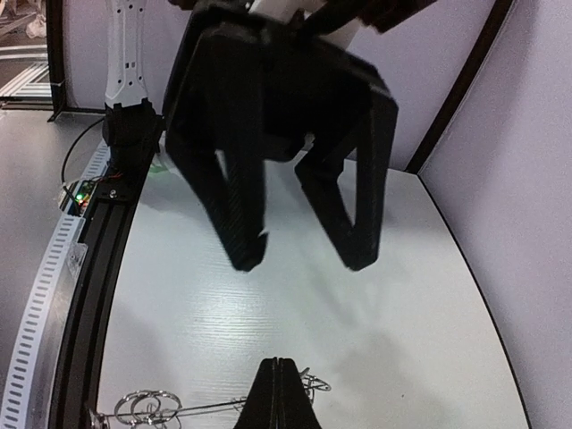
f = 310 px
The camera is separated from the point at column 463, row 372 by 41.5 cm.
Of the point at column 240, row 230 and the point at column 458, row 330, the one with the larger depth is the point at column 458, row 330.
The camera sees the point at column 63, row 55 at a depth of 52.8 cm.
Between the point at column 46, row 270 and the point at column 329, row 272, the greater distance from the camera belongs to the point at column 329, row 272.
